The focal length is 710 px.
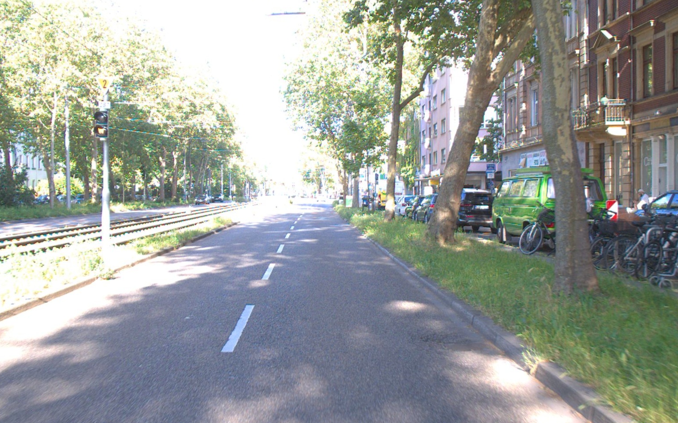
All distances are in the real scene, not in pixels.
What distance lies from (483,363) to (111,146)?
250 feet

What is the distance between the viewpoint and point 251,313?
9162 mm

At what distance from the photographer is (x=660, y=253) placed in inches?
491

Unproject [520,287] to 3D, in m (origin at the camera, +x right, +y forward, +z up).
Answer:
(2.47, 9.78, -0.99)

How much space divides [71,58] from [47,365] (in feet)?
164

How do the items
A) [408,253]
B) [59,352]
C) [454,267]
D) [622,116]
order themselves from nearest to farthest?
[59,352], [454,267], [408,253], [622,116]

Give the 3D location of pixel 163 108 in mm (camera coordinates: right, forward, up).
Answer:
(-16378, 66204, 9165)

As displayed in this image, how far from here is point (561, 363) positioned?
6239mm

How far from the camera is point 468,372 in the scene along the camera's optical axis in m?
6.37

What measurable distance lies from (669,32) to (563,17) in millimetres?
21455

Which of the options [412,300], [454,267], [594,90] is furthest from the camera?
[594,90]

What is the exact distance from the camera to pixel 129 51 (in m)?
60.1

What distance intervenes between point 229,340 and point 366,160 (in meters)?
34.2

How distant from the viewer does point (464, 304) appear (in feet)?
31.4

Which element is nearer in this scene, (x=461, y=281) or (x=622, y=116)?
(x=461, y=281)

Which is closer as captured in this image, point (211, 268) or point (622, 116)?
point (211, 268)

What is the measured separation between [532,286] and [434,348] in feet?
9.38

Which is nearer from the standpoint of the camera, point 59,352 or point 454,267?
point 59,352

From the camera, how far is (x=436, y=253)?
15222mm

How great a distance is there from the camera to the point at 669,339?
6291mm

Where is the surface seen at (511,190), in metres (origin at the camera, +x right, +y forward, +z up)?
(4.80, 19.91, 0.57)

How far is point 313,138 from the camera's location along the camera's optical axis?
7299 cm

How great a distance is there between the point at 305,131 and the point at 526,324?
2530 inches
